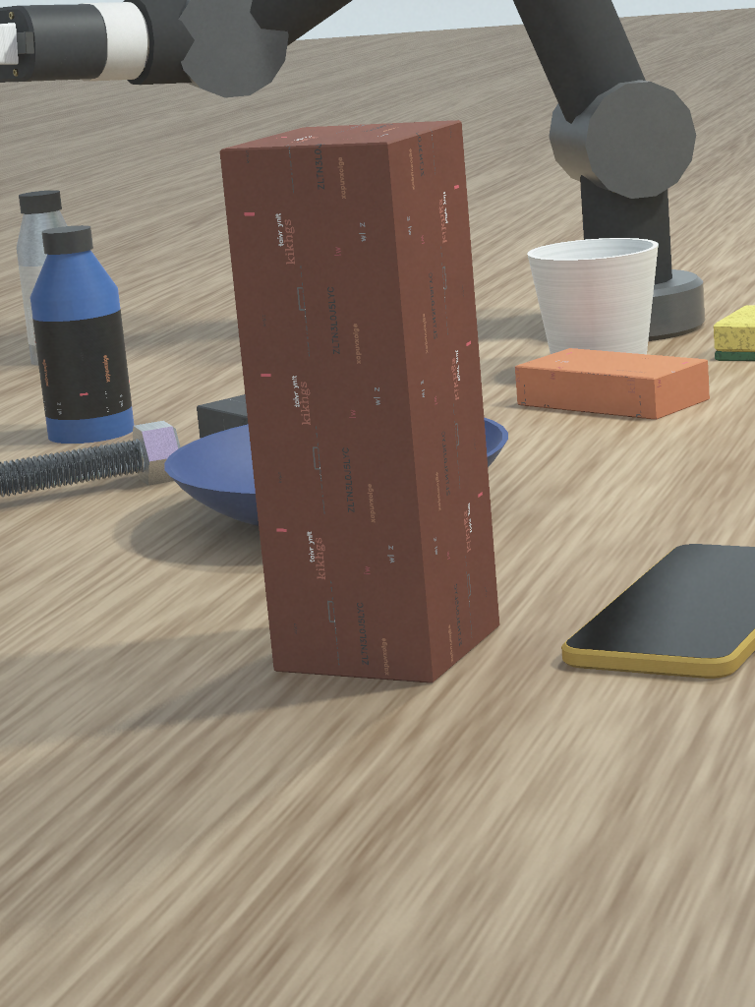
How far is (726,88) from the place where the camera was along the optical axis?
3.32 meters

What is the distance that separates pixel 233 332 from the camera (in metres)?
1.66

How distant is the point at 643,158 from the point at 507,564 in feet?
1.76

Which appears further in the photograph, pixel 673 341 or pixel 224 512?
pixel 673 341

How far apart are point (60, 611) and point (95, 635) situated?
0.153 feet

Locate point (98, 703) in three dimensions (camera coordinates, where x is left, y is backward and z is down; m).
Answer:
(0.112, -0.877, 0.080)

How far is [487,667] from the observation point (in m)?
0.88

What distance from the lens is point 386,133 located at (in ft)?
2.77

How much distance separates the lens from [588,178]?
58.83 inches

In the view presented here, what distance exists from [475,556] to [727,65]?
3.02 meters

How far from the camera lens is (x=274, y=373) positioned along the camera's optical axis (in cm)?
85.8

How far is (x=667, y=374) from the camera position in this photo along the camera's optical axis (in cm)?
127.0

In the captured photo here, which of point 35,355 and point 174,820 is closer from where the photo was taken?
point 174,820

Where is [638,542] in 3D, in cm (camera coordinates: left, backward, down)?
(-12.3, -103.1, 1.8)

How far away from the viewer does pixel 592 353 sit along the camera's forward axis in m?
1.34

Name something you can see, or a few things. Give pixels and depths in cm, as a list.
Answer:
- bottle (80, 342): 132.3 cm
- phone (676, 618): 89.2 cm

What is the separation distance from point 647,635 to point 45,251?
23.12 inches

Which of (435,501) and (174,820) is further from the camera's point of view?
(435,501)
